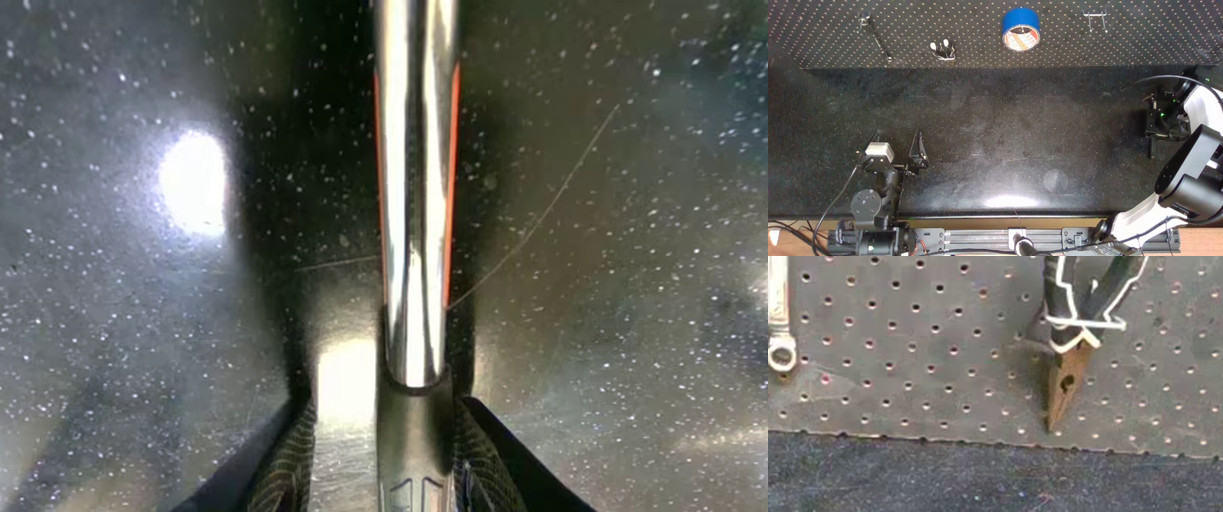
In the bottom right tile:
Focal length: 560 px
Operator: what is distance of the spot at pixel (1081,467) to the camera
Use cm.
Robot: 38 cm.
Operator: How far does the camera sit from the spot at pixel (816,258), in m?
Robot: 0.31 m.
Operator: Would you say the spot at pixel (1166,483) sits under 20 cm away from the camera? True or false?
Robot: False.
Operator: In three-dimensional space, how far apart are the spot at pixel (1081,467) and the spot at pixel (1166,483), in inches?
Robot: 2 in.
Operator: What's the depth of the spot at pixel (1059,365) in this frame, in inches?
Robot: 14 in.
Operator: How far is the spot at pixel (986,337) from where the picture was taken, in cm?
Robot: 35 cm.
